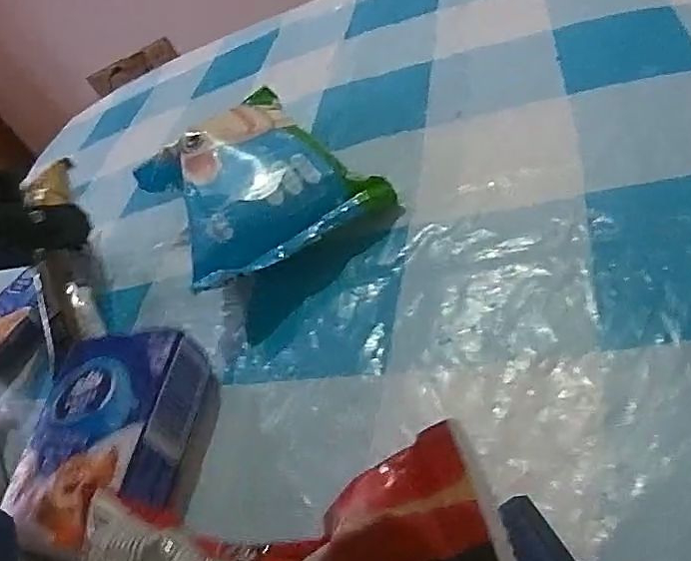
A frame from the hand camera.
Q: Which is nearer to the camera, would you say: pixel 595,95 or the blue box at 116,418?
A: Going with the blue box at 116,418.
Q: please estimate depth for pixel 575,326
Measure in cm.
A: I'd say 14.5 cm.
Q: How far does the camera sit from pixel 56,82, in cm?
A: Roughly 174.5 cm from the viewpoint.
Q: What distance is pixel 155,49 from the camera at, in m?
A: Pixel 155,49 sits about 1.592 m away.
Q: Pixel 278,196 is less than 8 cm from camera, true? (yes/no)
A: No.
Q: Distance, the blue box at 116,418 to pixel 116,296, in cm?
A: Looks like 10.2 cm.
